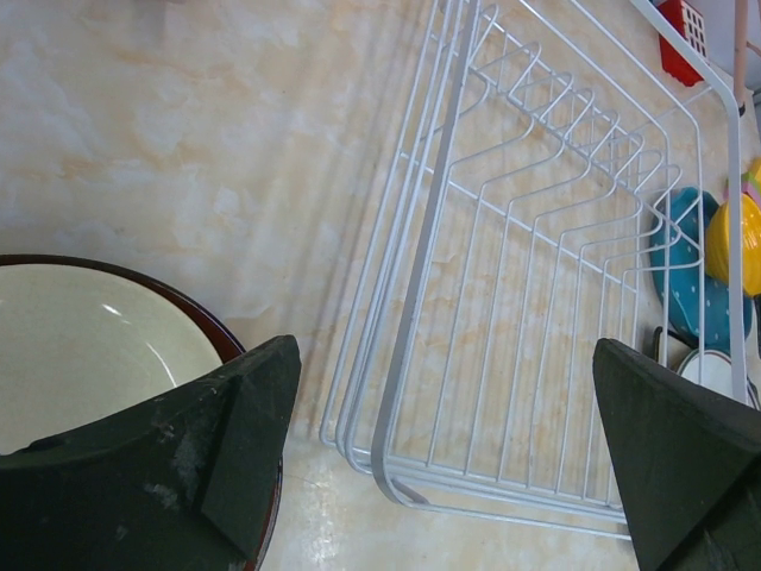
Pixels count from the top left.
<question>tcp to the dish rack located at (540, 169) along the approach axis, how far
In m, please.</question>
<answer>0.306</answer>
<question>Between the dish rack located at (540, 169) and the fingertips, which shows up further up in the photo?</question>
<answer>the dish rack located at (540, 169)</answer>
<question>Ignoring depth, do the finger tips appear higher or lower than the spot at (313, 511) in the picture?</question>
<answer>higher</answer>
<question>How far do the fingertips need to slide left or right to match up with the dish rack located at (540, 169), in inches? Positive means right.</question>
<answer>3.5</answer>
